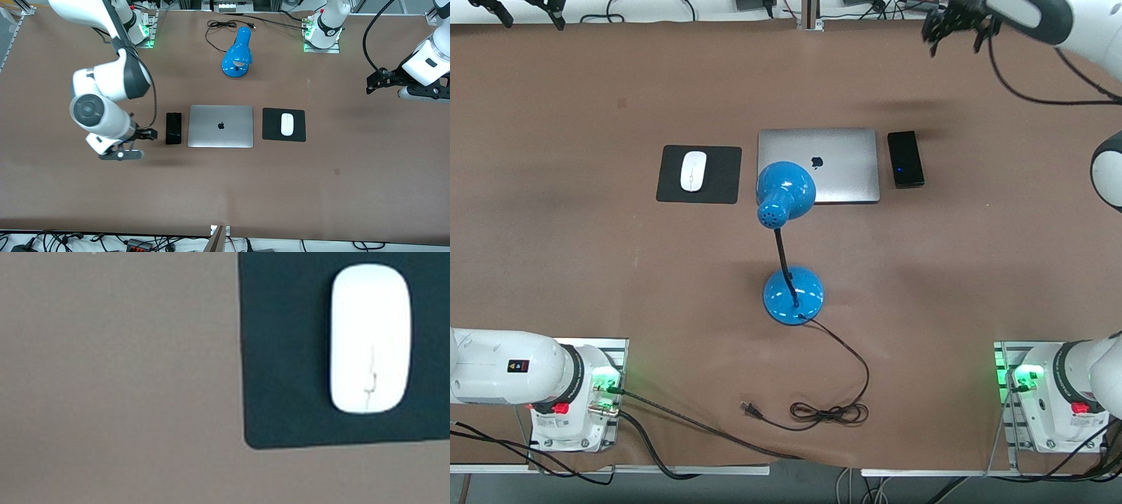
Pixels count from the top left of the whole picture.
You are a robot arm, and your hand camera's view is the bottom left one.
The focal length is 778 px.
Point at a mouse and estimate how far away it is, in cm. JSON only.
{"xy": [369, 339], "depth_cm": 57.0}
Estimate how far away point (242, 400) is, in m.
0.591
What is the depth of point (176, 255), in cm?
57.8
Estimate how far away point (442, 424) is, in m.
0.594
